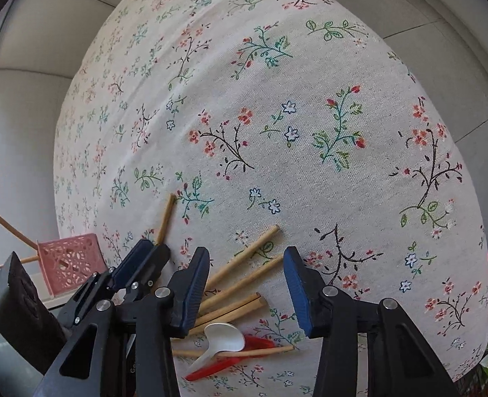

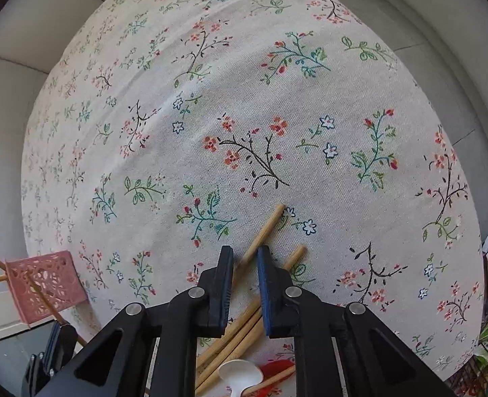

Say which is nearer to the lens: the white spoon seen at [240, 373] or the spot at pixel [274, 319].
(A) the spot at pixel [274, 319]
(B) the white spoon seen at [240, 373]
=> (A)
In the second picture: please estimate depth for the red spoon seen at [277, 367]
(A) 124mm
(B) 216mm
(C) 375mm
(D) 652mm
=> (A)
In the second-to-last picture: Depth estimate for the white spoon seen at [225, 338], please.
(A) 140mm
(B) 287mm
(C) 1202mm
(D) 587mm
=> (A)
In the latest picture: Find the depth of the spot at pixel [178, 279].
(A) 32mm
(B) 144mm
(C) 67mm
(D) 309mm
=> (B)
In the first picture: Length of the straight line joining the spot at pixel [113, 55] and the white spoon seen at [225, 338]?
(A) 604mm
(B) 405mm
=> (B)
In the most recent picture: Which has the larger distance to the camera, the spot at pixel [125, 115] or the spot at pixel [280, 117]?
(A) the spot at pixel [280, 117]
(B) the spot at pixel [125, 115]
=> (B)
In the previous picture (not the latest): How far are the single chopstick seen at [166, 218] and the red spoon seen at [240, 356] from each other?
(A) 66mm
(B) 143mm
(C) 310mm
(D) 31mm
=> (B)
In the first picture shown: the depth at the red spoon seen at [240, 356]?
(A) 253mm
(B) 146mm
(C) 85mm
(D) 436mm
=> (B)
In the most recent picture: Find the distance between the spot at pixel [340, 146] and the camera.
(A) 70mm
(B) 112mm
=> (B)
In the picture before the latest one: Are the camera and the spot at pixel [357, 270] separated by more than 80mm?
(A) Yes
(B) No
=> (A)
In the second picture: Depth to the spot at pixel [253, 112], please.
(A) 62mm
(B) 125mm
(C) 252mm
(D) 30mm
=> (B)
